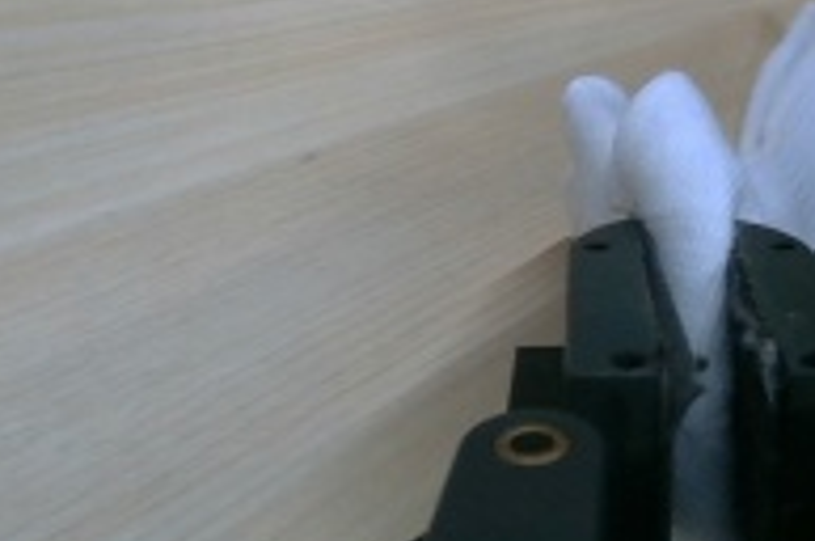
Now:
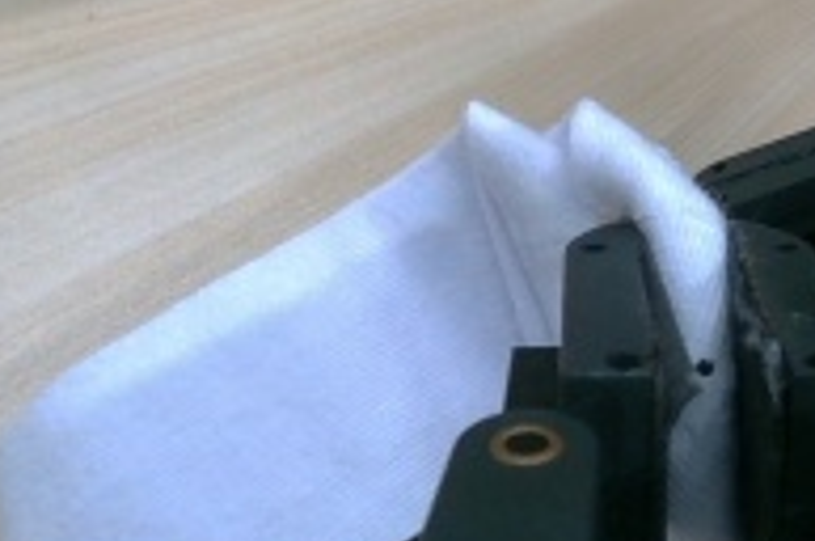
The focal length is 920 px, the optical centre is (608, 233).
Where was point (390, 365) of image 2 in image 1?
hidden
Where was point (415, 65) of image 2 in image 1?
[628, 19]
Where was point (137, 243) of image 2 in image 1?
[452, 101]
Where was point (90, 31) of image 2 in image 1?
out of view
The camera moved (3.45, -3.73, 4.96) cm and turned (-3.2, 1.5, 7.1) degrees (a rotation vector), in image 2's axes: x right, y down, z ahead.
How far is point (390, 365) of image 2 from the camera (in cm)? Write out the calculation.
Same point in image 1: hidden, so can't triangulate
Depth by eye ≈ 14.8 cm
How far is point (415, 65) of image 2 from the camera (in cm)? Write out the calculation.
Same point in image 1: (628, 19)
Lens distortion: small
Corrected for the turn = (628, 19) rotated by (3.2, -1.5, -7.1) degrees = (574, -35)
Shift in x = 574 - 415 = 159 px
Pixels from centre = 574 - 608 = -34 px
Depth = (focal length · move right - pixels from centre · move ahead) / shift = (920 · 3.45 - (-34) · 4.96) / 159 = (3174 - (-168.64)) / 159 = 3342.64 / 159 = 21.0 cm
